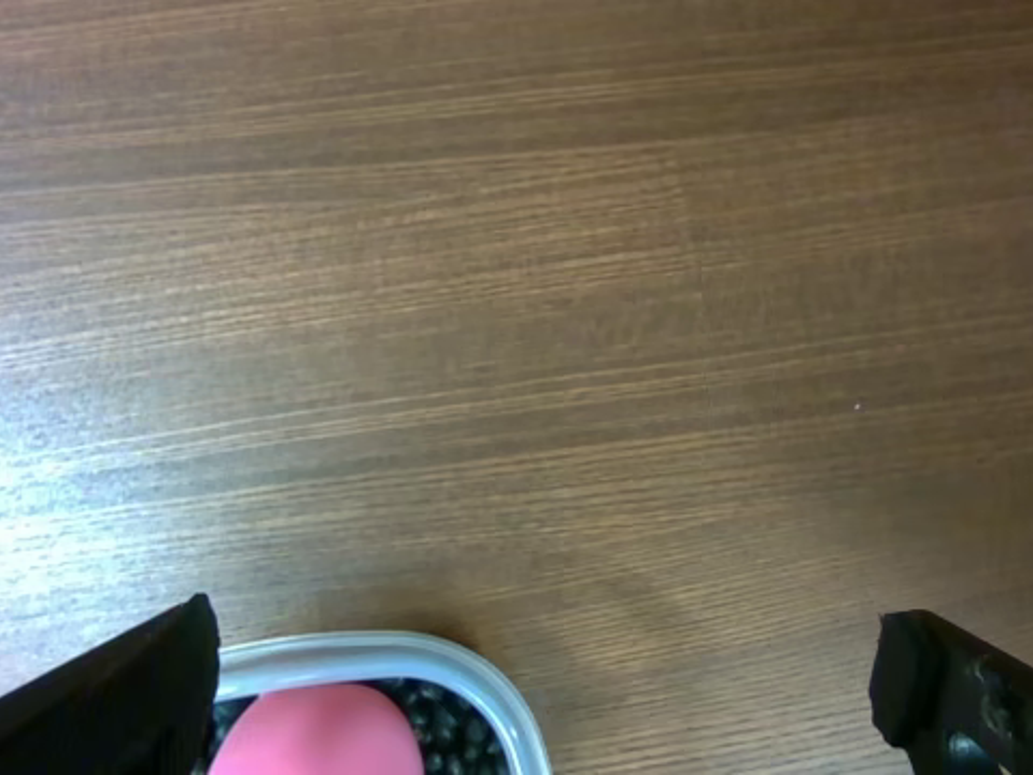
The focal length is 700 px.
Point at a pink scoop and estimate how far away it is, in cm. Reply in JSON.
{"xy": [321, 730], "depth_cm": 20.1}
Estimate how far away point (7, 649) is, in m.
0.264
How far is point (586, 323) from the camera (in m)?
0.277
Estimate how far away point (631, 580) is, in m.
0.271
